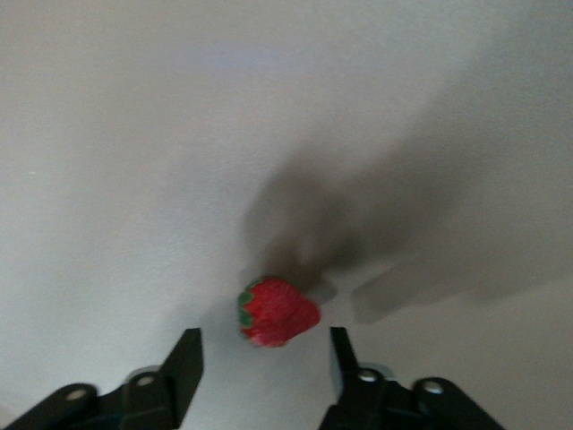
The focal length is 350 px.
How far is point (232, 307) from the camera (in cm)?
19.4
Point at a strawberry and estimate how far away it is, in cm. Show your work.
Pixel: (278, 312)
Edge pixels: (240, 330), (300, 294)
Size in the image = √((300 - 240)² + (330 - 294)²) = 70 px
Actual size ≈ 3.3 cm
Distance from the camera = focal length · actual size / size in the image = 350 · 3.3 / 70 = 16.5 cm
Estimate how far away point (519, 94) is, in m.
0.122
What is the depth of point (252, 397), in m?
0.221
